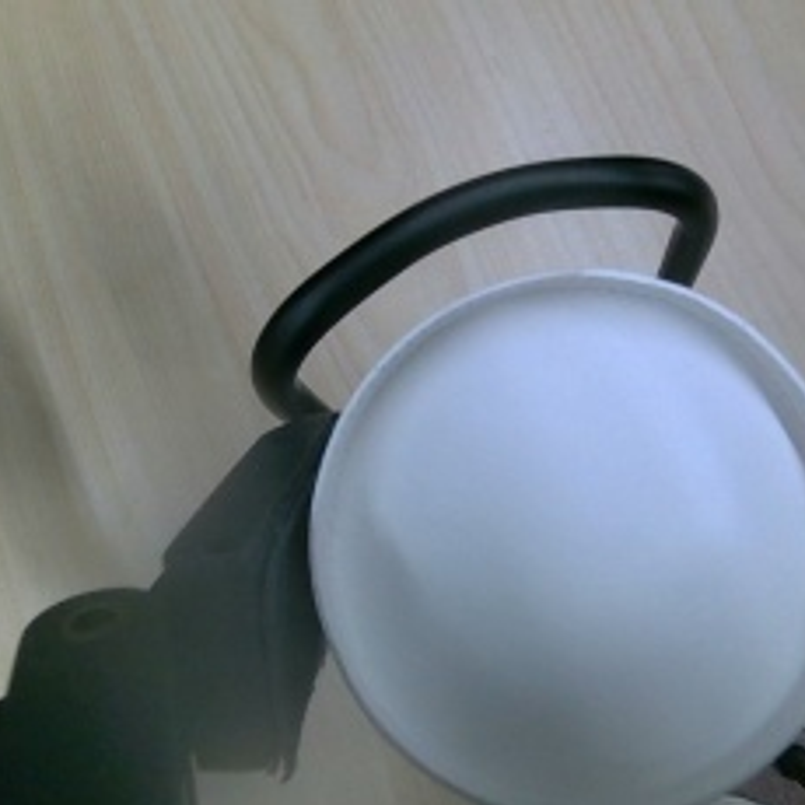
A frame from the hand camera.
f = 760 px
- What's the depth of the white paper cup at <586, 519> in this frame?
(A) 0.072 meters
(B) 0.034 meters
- (A) 0.072 meters
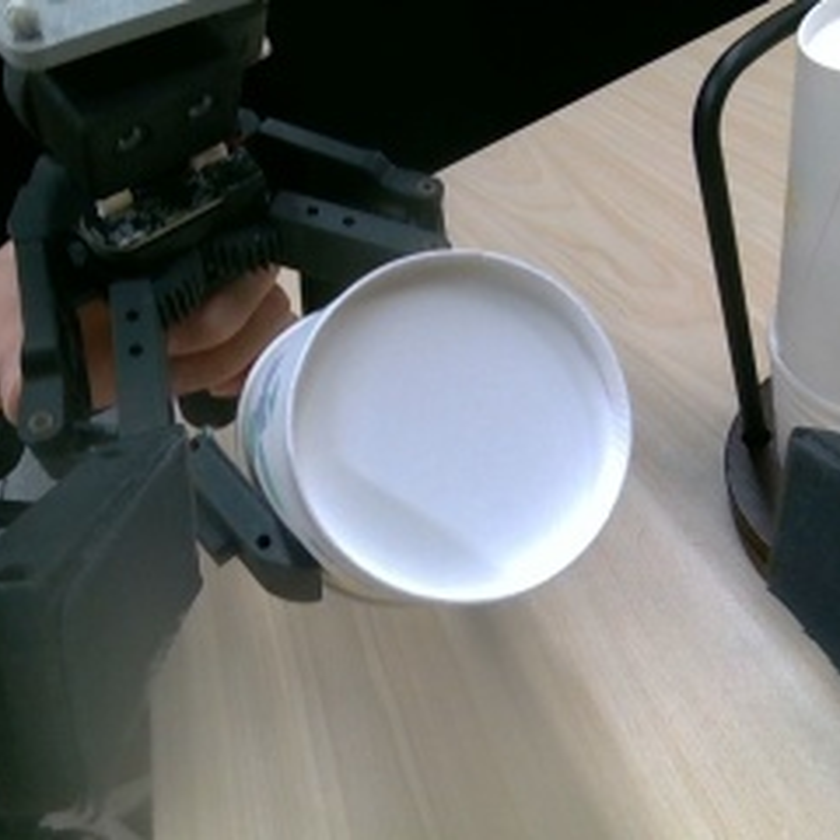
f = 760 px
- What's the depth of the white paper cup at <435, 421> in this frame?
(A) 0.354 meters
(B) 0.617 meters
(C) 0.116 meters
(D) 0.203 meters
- (C) 0.116 meters
